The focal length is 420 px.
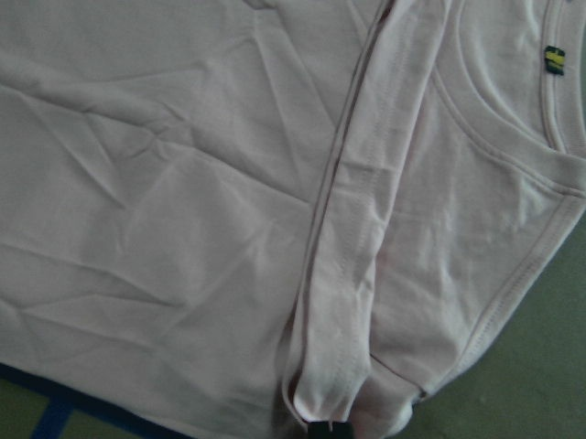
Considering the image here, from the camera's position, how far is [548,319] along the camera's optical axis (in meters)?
0.201

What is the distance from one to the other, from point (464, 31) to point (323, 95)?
0.092 meters

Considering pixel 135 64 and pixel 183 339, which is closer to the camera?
pixel 183 339

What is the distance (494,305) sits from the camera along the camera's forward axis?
0.647 ft

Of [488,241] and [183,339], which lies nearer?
[183,339]

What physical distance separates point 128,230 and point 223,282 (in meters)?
0.047

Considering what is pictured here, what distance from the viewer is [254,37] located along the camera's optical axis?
0.217 metres

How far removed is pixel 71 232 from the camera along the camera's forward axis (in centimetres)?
18.1

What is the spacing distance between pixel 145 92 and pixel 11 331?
4.63 inches

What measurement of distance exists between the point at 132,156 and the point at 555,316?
8.36 inches

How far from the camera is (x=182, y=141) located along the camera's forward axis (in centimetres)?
19.8

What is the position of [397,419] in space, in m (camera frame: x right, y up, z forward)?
(0.042, -0.082, 0.172)

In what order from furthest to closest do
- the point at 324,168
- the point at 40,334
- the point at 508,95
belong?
the point at 508,95, the point at 324,168, the point at 40,334

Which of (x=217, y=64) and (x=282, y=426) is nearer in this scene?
(x=282, y=426)

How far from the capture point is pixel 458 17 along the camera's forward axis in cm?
23.6

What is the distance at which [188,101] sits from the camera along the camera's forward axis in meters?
0.203

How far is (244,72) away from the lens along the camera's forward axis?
21.1cm

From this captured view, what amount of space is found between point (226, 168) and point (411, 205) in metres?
0.090

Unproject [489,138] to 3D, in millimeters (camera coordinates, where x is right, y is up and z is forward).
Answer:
(101, 41, 219)

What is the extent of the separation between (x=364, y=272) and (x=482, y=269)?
0.058 meters

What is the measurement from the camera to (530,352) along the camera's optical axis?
0.644ft

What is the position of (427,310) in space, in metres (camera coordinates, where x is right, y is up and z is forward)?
(0.060, -0.042, 0.192)

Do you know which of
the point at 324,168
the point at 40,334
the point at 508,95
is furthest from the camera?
the point at 508,95
